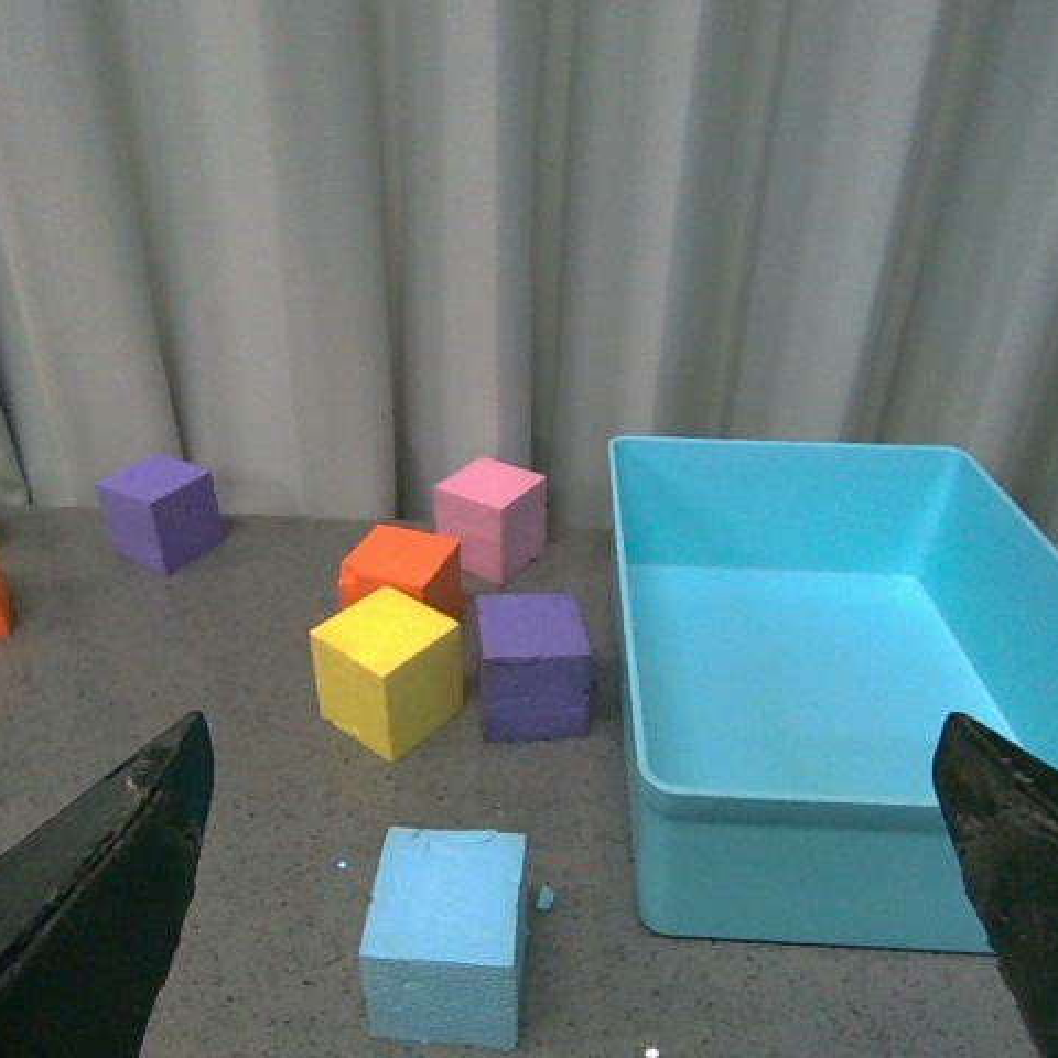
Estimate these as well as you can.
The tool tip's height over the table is 277 millimeters.
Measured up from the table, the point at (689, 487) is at 63 millimeters.
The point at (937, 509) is 59 millimeters above the table.
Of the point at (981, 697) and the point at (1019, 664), the point at (1019, 664) is higher.
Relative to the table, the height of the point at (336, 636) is 64 millimeters.
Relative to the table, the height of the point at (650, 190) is 255 millimeters.
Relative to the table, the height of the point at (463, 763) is 0 millimeters.
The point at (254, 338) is 151 millimeters above the table.
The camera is 346 millimeters above the table.
